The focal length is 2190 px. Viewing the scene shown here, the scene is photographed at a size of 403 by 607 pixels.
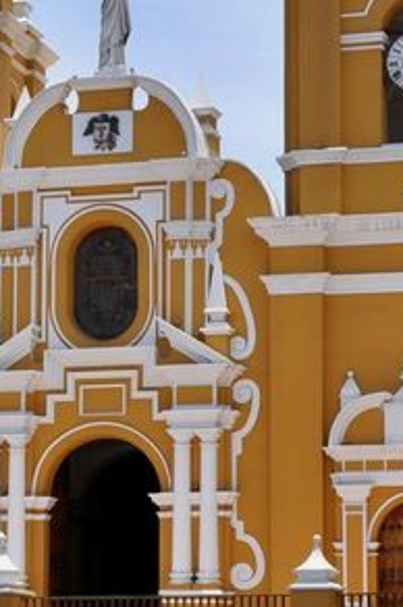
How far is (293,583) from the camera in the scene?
31.5 meters

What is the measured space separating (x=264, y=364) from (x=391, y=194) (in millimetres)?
3492

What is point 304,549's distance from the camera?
114 feet

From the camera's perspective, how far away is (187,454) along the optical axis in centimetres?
3566

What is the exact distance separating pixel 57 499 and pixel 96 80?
7158 millimetres

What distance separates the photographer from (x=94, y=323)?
37.1m

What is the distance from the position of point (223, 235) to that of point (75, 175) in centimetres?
276

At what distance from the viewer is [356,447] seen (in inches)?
1376

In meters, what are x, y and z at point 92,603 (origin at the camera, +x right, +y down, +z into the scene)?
(-1.64, 4.51, 32.84)

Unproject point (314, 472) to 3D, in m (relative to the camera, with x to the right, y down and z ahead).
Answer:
(1.82, 2.72, 35.19)

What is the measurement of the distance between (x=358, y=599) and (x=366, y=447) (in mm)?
4504

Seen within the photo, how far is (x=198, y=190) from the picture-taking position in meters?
36.8

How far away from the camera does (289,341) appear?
35742 millimetres

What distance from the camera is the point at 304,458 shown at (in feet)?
116

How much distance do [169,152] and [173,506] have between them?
6.00 meters

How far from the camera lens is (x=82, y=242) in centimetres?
3746

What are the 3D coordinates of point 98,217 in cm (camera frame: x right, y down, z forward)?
(-175, -146, 3712)

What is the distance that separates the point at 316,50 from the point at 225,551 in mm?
8527
